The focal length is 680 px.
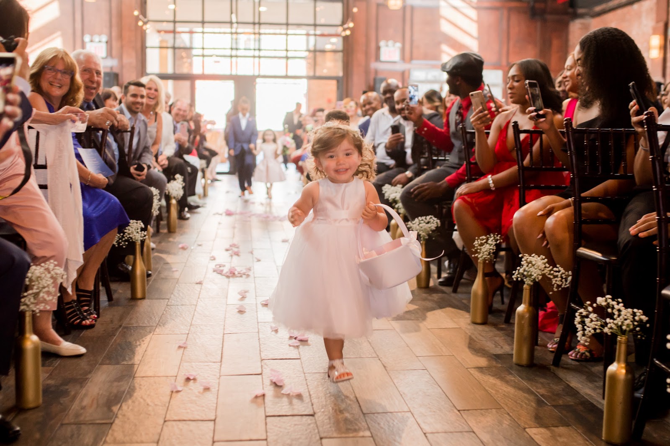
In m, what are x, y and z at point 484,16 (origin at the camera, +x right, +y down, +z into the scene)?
(3.63, -5.01, 16.48)

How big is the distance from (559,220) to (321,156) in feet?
3.78

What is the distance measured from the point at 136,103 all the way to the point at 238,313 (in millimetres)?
2638

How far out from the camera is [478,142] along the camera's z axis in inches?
166

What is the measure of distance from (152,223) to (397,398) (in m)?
5.34

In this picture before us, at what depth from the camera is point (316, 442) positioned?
2.35 m

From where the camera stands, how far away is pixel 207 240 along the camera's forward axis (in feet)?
22.4

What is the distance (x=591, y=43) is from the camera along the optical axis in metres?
3.34

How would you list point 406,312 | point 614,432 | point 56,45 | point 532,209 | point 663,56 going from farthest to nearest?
point 56,45
point 663,56
point 406,312
point 532,209
point 614,432

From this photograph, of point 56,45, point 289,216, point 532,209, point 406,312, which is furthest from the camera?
point 56,45

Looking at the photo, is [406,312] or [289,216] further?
[406,312]

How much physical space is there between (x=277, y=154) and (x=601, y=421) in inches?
381

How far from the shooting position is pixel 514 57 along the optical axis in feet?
54.2

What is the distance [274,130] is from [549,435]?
1613 cm

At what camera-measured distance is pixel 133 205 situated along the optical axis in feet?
15.9

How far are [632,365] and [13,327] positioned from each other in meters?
2.63

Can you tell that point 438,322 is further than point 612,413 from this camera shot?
Yes

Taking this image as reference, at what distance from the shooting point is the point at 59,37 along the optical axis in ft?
50.8

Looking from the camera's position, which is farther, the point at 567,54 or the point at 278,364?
the point at 567,54

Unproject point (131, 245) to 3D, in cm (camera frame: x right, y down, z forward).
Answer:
(-150, 17, 501)

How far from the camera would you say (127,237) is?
14.9ft

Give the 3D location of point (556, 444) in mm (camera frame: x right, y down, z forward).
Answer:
(762, 762, 2344)

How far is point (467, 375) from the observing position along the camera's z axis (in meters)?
3.04
